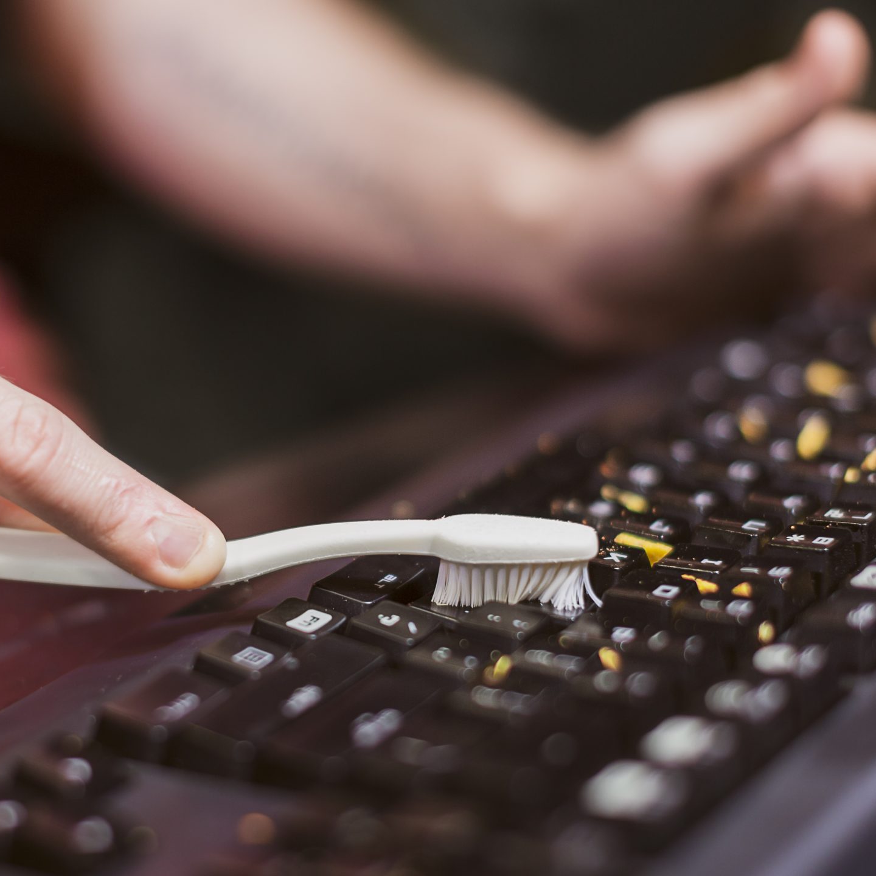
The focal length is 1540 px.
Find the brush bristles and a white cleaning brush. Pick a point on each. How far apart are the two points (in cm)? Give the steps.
Brush bristles: pixel (511, 583), depth ≈ 28.3 cm
White cleaning brush: pixel (448, 538), depth ≈ 28.3 cm
Offset in the image plane ≈ 1.4 cm
Depth offset = 28.3 - 28.3 = 0.0 cm
Distance = √(offset in the image plane² + depth offset²) = √(1.4² + 0.0²) = 1.4 cm
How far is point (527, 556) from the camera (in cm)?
27.7
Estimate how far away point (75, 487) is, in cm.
27.9
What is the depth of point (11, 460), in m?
0.275
